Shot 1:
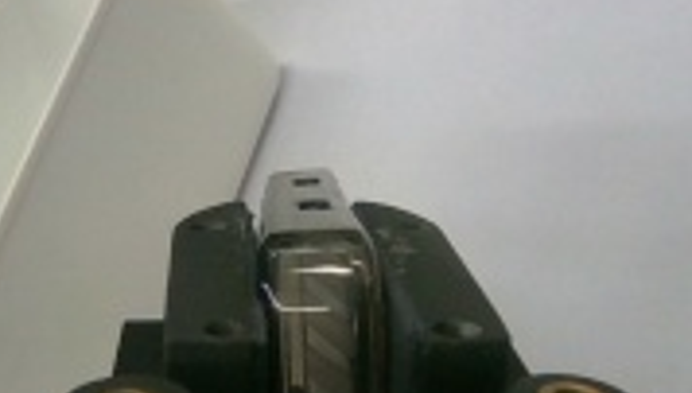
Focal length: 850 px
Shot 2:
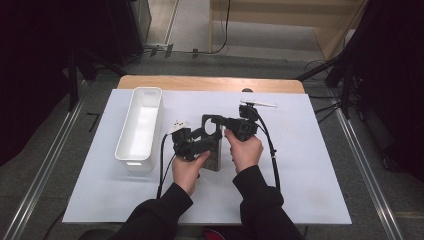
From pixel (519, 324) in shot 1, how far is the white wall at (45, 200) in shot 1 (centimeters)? about 15.4 cm
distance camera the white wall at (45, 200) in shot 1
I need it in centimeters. about 27.1 cm
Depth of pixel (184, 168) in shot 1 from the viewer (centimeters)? about 32.1 cm
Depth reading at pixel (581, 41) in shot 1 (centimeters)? about 28.4 cm
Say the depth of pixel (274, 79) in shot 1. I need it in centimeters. about 36.1 cm
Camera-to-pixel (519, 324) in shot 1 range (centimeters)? about 24.4 cm
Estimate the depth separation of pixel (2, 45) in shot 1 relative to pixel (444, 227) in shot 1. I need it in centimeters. about 7.9 cm
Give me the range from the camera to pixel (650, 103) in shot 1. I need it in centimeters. about 25.6 cm
